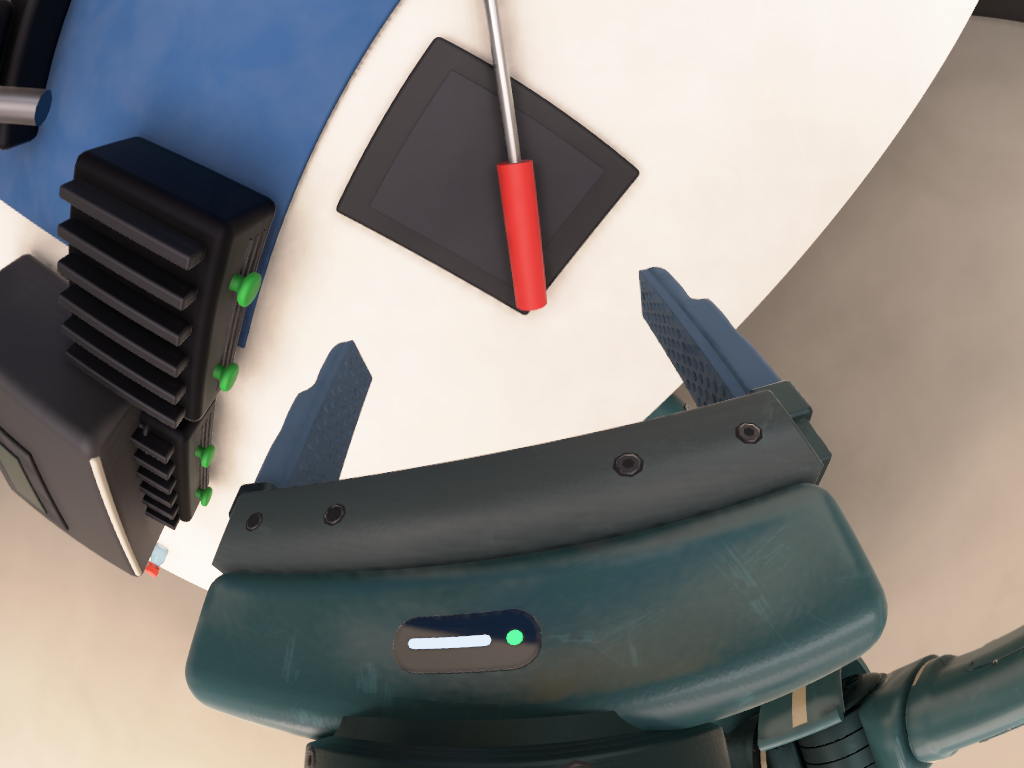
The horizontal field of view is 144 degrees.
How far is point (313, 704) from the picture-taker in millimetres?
38

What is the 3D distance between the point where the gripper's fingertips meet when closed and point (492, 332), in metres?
0.106

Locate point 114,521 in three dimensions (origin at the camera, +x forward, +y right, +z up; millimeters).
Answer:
(198, -313, -108)

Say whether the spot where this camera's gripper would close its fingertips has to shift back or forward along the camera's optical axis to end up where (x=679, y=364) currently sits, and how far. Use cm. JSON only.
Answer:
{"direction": "back", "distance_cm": 3.4}

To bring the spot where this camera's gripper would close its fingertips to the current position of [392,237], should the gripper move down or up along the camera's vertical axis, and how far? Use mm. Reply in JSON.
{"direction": "up", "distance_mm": 59}

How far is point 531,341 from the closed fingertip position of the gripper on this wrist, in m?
0.112

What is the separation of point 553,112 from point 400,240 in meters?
0.107

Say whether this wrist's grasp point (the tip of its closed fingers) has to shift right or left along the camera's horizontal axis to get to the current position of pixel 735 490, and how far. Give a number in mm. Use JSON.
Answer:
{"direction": "right", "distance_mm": 38}

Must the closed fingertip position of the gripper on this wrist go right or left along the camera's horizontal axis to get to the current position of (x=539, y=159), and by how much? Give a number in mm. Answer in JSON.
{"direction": "right", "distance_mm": 20}

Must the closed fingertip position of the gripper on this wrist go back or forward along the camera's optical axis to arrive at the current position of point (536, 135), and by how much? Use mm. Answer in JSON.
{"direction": "forward", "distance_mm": 27}

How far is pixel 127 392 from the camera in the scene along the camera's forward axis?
0.179 metres

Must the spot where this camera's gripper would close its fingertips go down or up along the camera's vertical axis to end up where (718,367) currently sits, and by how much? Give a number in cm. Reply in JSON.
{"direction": "down", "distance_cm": 1.8}

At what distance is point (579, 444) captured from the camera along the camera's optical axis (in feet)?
0.214

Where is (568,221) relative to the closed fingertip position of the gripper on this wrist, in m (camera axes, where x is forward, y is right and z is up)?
(0.057, 0.037, 0.066)

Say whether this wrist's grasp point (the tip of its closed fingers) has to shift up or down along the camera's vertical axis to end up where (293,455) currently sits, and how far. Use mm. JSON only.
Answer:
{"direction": "down", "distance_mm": 42}

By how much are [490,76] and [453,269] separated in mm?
108

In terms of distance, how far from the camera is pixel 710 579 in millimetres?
41

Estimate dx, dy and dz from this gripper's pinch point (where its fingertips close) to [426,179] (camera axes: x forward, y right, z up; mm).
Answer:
(38, -38, 83)

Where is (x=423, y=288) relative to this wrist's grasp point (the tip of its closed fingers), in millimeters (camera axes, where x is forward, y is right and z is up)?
(84, -47, 35)

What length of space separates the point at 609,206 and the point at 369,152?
0.430 feet
